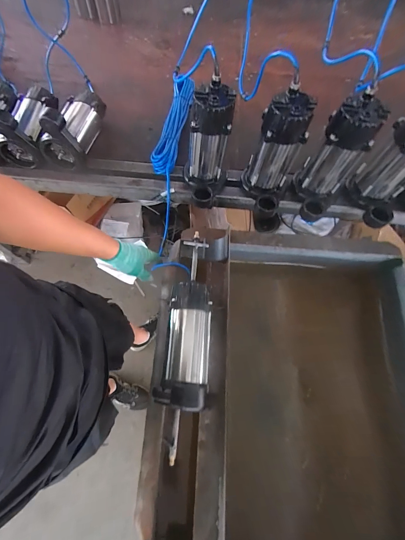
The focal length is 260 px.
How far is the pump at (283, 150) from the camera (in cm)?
59.2
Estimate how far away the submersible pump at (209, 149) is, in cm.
61.1
